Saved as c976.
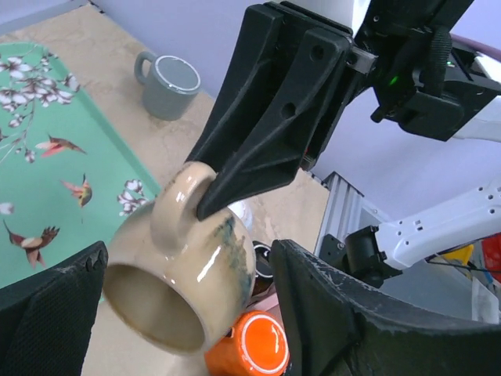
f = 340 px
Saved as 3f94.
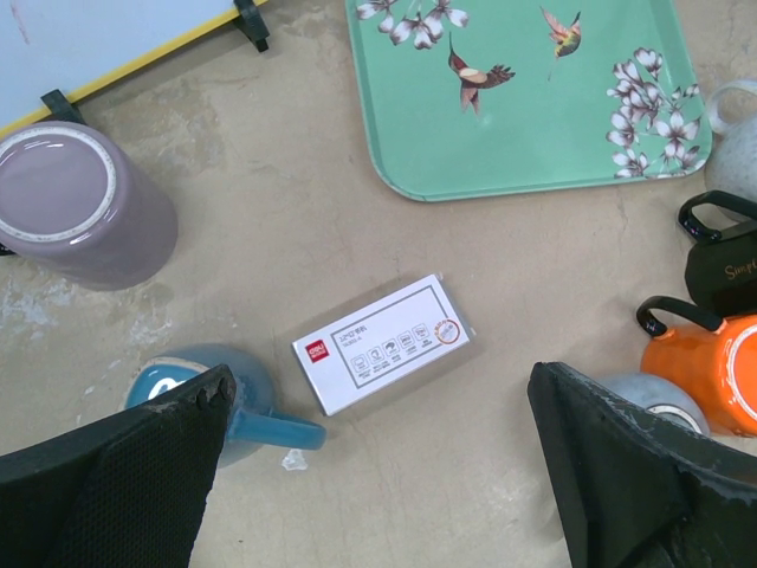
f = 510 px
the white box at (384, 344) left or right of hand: left
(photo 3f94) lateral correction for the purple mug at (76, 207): left
